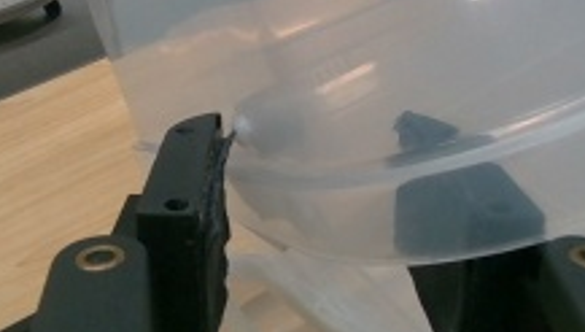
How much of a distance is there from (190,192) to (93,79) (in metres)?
0.423

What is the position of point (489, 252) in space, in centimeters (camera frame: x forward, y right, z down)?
(7.9, 2.6, 1.1)

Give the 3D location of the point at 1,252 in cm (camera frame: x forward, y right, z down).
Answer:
(34.0, -17.4, 5.1)

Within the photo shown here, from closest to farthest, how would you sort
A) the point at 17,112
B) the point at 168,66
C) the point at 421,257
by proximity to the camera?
the point at 421,257, the point at 168,66, the point at 17,112

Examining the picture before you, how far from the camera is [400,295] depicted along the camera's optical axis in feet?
0.969

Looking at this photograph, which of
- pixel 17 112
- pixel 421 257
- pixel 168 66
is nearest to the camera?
pixel 421 257

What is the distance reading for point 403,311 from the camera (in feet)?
0.949

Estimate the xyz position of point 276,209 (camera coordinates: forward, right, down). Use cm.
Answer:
(10.2, -0.3, 0.7)

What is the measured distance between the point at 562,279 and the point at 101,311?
52 mm

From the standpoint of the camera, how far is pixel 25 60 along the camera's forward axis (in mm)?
1664

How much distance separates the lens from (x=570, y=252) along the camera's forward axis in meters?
0.075

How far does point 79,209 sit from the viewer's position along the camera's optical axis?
36.2 centimetres

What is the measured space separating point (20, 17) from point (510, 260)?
196.5 cm

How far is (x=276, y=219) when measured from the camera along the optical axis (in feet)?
0.344

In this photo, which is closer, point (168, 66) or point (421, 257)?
point (421, 257)

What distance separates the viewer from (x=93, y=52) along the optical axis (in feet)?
5.453

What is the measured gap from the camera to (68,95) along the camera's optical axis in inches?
17.86

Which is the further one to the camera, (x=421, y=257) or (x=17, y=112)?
(x=17, y=112)

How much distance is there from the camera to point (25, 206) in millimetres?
366

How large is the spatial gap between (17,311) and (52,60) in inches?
59.23

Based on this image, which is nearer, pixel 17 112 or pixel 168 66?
pixel 168 66
